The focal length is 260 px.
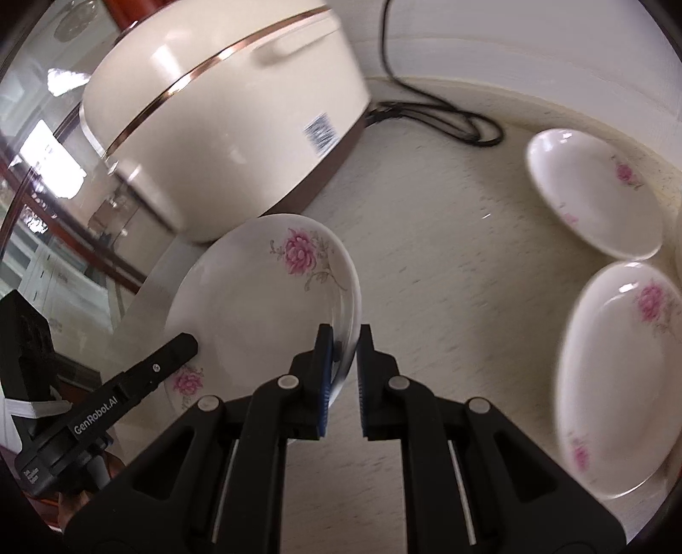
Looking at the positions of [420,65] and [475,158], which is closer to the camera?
[475,158]

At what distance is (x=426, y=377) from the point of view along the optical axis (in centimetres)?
13.9

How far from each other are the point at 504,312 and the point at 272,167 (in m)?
0.181

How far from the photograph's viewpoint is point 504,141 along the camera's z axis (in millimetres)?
209

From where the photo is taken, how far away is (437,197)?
7.90 inches

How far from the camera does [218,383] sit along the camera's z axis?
0.491 feet

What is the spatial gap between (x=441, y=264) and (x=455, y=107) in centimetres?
20.8

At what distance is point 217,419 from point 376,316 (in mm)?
123

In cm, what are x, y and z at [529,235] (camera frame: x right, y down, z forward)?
(13.8, -2.5, 15.8)

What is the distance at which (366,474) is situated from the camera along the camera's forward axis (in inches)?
4.67

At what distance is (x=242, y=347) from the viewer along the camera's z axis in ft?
0.524

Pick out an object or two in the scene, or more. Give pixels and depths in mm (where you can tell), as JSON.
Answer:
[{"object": "cream rice cooker", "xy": [222, 115], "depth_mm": 124}, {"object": "wall", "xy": [568, 53]}]

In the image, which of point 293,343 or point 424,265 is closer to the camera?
point 293,343

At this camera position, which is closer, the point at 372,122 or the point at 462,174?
the point at 462,174

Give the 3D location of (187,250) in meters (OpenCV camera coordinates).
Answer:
(-0.187, -0.023, 0.277)

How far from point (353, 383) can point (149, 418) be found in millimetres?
211

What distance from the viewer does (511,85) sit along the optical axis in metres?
0.185

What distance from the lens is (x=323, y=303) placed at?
14.6cm
